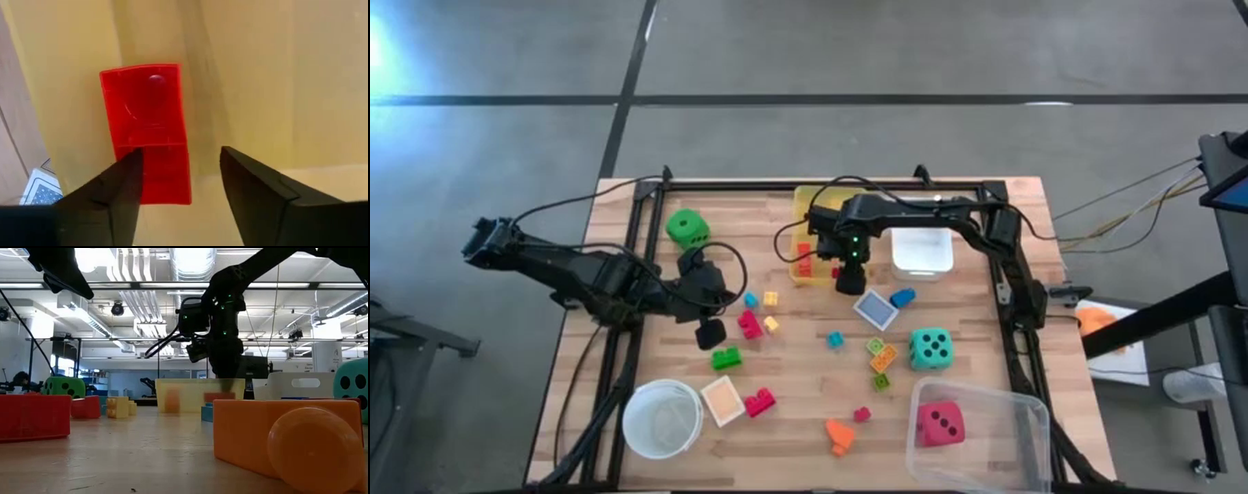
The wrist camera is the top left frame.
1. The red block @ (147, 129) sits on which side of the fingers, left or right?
Left, I think.
